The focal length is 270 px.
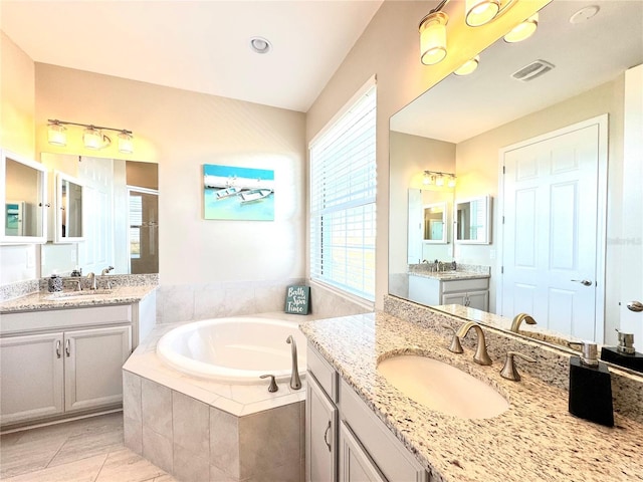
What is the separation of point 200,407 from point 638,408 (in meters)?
1.62

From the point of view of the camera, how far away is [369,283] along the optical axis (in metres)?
2.02

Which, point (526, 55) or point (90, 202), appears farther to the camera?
point (90, 202)

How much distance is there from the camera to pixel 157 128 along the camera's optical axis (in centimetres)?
259

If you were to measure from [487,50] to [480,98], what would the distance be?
0.17m

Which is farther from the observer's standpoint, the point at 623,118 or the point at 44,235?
the point at 44,235

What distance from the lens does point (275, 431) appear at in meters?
1.34

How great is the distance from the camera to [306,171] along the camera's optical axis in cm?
309

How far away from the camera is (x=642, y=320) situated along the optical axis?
0.70 metres

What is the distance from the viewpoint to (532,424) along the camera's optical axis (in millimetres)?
635

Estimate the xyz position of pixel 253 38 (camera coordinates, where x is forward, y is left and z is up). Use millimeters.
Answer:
(1982, 490, 1464)

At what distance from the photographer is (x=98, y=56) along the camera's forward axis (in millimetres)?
2180

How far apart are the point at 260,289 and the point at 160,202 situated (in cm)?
129

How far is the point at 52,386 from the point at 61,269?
3.08 ft

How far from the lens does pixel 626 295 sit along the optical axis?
0.73m

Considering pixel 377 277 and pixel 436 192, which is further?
pixel 377 277

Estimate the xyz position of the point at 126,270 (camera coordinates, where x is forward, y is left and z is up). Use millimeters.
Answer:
(2504, 1785, -271)

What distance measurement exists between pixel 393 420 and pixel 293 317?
2.20 meters

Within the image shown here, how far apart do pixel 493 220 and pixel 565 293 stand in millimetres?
349

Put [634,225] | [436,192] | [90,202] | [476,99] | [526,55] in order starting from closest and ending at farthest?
[634,225] → [526,55] → [476,99] → [436,192] → [90,202]

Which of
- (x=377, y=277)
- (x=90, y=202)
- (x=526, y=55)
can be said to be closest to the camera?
(x=526, y=55)

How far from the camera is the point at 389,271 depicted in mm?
1702

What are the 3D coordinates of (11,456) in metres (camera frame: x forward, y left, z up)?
(1.62, 1.83, -1.27)
